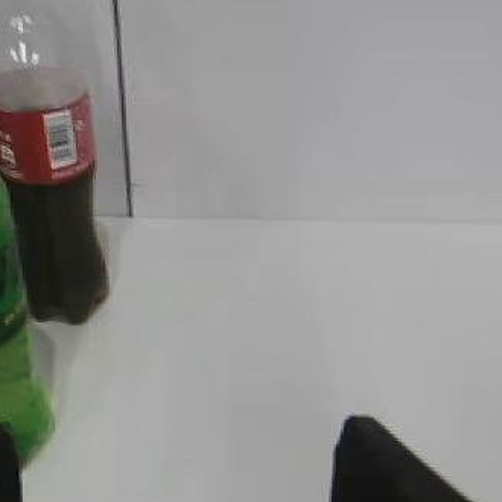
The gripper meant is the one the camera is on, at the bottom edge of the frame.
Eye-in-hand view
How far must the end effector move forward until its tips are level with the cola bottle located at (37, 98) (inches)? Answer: 12.8
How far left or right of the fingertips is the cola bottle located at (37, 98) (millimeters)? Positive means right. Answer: -72
